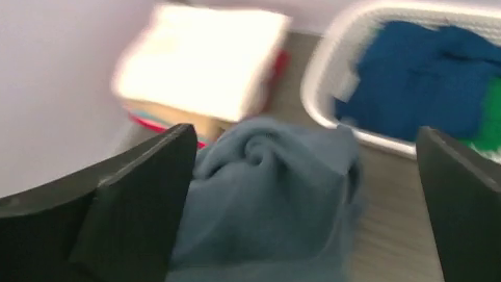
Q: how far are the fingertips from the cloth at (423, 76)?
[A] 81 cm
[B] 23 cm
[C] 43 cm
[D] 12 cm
C
